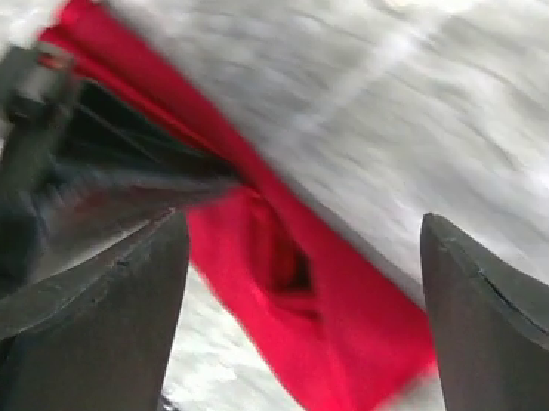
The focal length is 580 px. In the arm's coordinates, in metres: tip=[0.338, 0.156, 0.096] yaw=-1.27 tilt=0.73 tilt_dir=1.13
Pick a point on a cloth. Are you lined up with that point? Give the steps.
Cloth: pixel (342, 337)
Going straight down, the gripper lands at: (435, 130)
Offset right in the picture ≈ -0.024 m
Offset up in the picture ≈ -0.090 m
Picture right, in the arm's axes = (cos(yaw), sin(yaw)) = (cos(-1.27), sin(-1.27)) = (0.296, -0.955)
Picture up, in the arm's axes = (-sin(yaw), cos(yaw)) = (0.955, 0.296)
Move = offset right × picture right + offset up × picture up = -0.024 × (0.296, -0.955) + (-0.090) × (0.955, 0.296) = (-0.093, -0.004) m
Target = tip + move = (0.338, 0.156) + (-0.093, -0.004) = (0.245, 0.152) m
Distance to move = √((-0.093)² + (-0.004)²) = 0.093 m
Lined up (within 0.02 m)? 0.093 ≥ 0.02, so no
